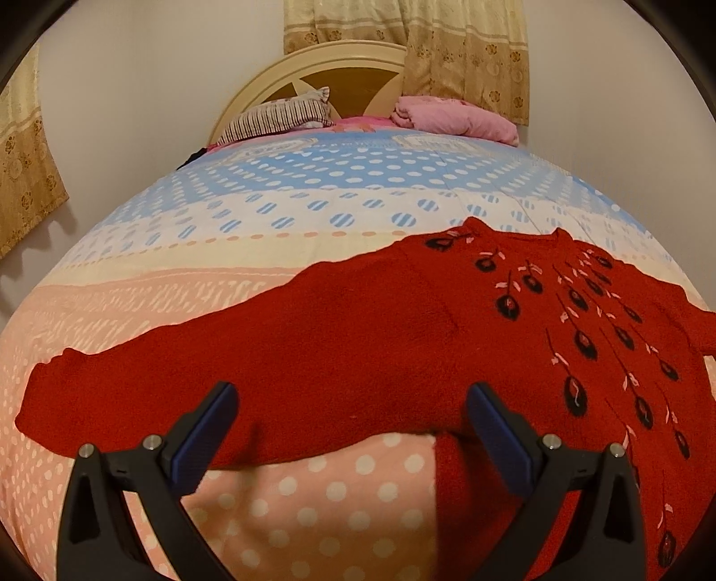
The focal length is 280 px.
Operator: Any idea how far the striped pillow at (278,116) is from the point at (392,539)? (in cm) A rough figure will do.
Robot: Close to 154 centimeters.
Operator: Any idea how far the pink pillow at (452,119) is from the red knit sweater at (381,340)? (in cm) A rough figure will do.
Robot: Close to 119 centimeters.
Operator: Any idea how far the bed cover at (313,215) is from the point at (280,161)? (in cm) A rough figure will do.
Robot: Close to 40 centimeters.
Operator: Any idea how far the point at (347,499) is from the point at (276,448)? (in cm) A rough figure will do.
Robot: Close to 5 centimeters.
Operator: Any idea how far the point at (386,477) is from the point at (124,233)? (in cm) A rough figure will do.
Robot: Close to 58 centimeters.
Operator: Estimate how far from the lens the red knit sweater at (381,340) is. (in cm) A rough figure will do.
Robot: Estimated at 18 centimeters.
